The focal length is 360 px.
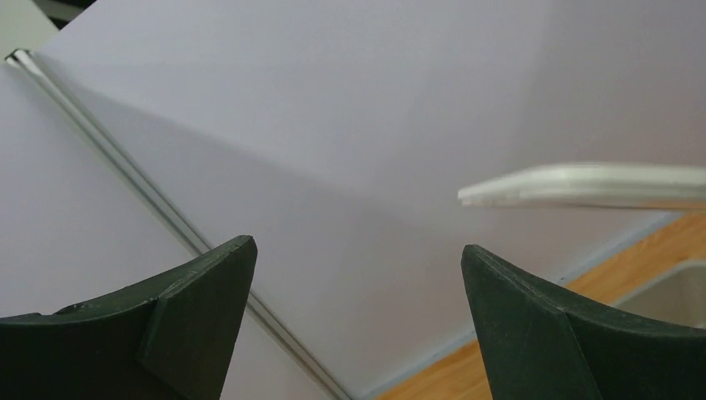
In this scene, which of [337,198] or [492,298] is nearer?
[492,298]

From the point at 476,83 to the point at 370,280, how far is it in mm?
441

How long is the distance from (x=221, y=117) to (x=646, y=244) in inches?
33.75

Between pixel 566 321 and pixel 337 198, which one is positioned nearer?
pixel 566 321

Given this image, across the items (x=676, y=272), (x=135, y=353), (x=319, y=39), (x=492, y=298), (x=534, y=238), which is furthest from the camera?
(x=534, y=238)

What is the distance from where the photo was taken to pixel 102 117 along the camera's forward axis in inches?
24.64

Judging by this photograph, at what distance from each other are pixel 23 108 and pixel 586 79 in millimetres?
1000

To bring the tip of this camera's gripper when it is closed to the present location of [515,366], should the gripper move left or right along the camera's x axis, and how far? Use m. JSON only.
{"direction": "right", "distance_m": 0.044}

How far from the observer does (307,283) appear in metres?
0.76

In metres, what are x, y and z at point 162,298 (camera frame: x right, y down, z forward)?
(-0.046, 0.022, 0.084)

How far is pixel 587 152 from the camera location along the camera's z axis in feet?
2.33

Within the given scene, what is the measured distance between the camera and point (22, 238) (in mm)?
678

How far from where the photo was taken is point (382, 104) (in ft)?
2.13

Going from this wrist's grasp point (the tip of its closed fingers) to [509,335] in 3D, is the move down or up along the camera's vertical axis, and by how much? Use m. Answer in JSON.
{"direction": "down", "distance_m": 0.019}

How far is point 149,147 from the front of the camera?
0.65 metres

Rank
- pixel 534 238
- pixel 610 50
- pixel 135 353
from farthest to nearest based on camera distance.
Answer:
pixel 534 238
pixel 610 50
pixel 135 353

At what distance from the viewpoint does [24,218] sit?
665 mm

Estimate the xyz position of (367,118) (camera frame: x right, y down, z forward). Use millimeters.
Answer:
(15, -155, 657)

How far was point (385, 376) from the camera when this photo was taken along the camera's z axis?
850 millimetres

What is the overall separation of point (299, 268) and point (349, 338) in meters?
0.21

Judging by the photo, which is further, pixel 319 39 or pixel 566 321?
pixel 319 39

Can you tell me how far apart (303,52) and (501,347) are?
0.60 m

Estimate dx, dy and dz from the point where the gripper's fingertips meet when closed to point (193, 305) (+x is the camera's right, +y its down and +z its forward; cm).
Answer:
(-4.4, 0.9, -5.3)

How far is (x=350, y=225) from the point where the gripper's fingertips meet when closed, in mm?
574

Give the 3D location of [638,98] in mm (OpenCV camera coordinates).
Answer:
(535, -201, 682)

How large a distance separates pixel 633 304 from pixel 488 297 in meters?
0.52

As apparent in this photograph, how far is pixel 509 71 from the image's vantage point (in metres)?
0.65
